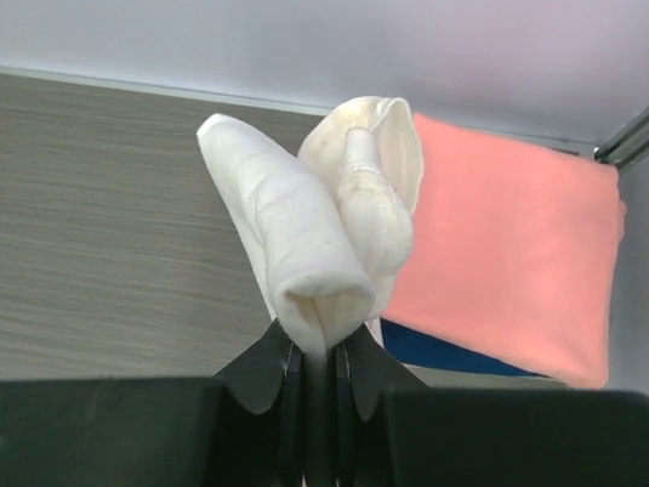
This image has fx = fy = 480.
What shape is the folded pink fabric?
Roughly square
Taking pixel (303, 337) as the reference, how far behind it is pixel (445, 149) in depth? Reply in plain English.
Roughly 33.7 cm.
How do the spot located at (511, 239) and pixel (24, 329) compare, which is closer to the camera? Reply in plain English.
The spot located at (511, 239), it seems.
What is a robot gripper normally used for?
It is used for grasping and moving objects.
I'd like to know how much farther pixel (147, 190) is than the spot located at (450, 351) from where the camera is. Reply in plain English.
It's 13.5 cm deeper.
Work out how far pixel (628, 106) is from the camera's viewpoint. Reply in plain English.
I'd say 46.9 cm.
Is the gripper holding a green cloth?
No, the cloth in the gripper is white.
